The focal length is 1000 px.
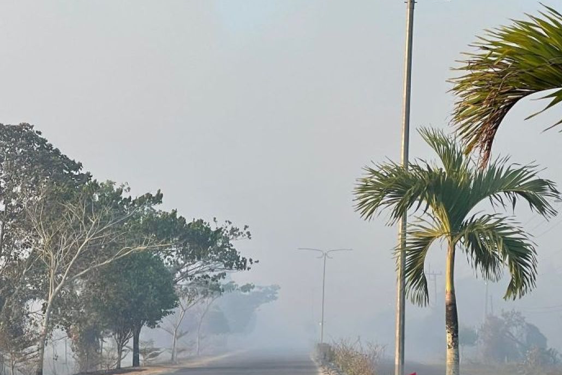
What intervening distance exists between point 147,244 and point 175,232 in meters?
4.11

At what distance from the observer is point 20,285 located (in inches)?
1672

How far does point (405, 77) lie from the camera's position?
774 inches

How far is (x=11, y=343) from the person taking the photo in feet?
103

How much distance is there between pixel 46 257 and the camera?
1665 inches

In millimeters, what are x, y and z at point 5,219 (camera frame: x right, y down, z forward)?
(-12062, 1387, 43852)

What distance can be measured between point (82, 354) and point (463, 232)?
36.3 meters

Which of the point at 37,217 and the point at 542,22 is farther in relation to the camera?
the point at 37,217

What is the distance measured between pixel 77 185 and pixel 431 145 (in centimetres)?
3165

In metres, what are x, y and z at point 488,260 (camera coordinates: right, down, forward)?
(3.48, 1.23, 16.83)

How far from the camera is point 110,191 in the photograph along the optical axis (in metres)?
50.0

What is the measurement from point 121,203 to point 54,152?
13.0 feet

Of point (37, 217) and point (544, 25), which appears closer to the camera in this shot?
point (544, 25)

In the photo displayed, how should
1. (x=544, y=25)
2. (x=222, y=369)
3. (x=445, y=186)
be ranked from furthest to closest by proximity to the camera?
1. (x=222, y=369)
2. (x=445, y=186)
3. (x=544, y=25)

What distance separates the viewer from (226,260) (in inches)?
2338

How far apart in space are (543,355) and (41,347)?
43.5 m

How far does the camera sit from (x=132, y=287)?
162 feet

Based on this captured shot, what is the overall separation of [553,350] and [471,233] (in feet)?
195

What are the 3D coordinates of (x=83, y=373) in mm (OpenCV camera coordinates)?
(-8075, 7595, 40942)

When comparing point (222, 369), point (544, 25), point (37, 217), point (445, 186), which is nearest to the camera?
point (544, 25)

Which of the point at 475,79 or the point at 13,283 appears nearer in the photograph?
the point at 475,79

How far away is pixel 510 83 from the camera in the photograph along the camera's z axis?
24.3 feet

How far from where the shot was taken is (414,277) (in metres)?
16.8
